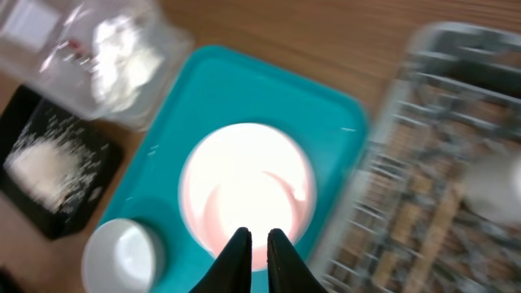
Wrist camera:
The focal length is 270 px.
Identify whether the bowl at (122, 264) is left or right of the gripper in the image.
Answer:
left
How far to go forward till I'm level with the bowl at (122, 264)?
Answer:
0.222 meters
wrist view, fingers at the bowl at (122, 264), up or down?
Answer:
down
